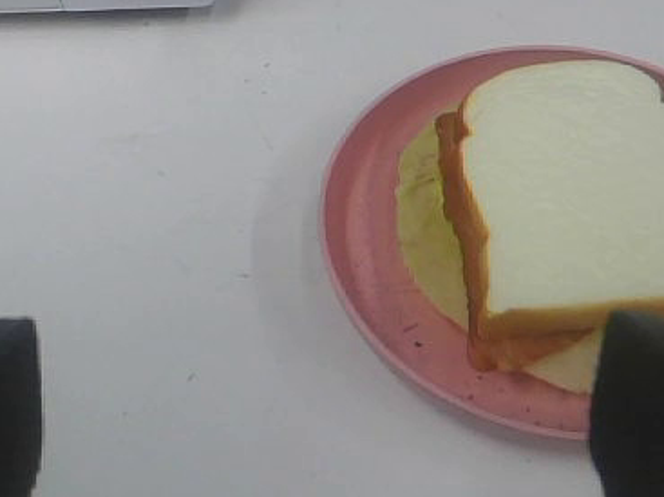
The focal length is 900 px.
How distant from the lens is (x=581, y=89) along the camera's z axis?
410 millimetres

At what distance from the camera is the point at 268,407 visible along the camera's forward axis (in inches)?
15.43

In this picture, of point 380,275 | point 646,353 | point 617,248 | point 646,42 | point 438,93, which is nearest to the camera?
point 646,353

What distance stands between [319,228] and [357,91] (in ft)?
0.400

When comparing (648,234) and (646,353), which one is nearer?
(646,353)

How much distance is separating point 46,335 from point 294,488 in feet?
0.453

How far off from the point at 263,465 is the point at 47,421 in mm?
97

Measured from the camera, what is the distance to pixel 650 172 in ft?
1.247

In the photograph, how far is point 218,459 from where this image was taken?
1.251 feet

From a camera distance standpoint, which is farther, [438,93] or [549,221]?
[438,93]

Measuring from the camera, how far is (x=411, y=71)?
500 millimetres

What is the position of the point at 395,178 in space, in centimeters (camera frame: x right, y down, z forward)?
(3.1, -3.4, 43.4)

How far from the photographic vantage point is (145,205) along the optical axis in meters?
0.461

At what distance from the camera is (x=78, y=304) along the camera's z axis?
1.411 ft

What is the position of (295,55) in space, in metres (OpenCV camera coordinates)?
(-0.021, -0.112, 0.516)

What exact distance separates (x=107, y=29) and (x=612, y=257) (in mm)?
338

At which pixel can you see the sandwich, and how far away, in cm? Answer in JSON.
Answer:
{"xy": [588, 201], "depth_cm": 37.3}

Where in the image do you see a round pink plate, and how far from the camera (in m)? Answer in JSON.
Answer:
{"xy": [362, 217], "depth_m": 0.427}

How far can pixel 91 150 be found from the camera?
19.14 inches
